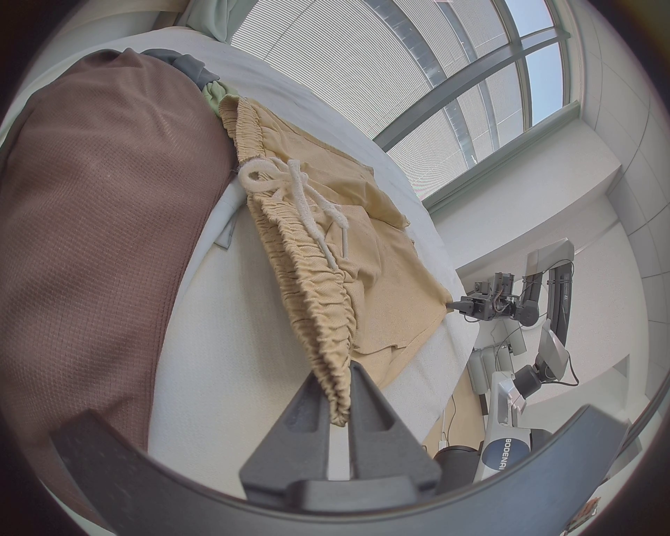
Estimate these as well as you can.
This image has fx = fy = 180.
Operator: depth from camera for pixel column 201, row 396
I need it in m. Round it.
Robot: About 0.08 meters
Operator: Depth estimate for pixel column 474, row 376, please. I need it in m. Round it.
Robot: About 1.73 meters
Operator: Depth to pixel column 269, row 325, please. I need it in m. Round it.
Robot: About 0.13 meters
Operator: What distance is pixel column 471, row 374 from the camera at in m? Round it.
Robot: About 1.77 meters
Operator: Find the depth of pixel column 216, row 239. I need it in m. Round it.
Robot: About 0.13 meters
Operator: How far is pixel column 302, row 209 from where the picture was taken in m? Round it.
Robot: About 0.11 meters
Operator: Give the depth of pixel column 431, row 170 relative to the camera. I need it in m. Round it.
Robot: About 1.56 meters
